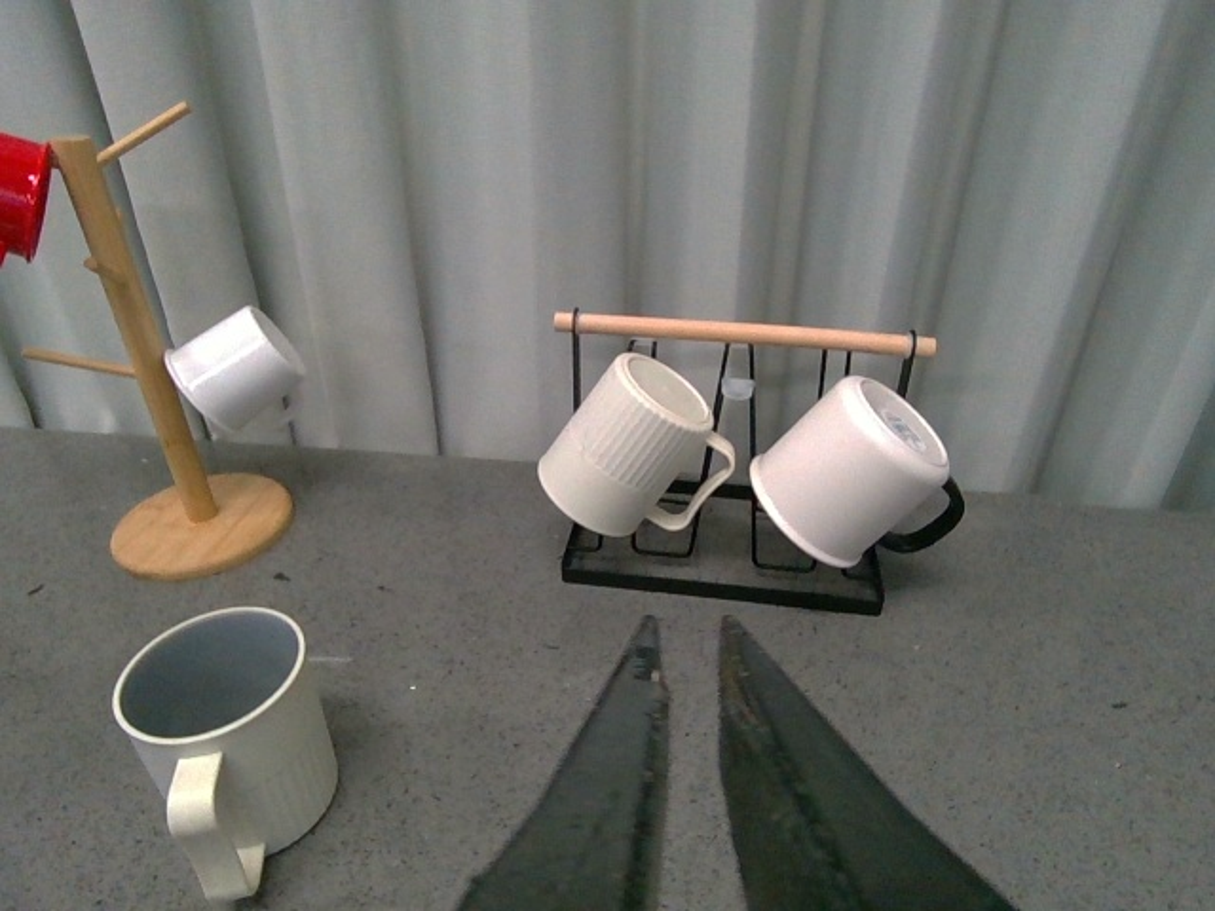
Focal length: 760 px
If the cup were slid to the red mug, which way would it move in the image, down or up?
up

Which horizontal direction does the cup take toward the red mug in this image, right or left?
left

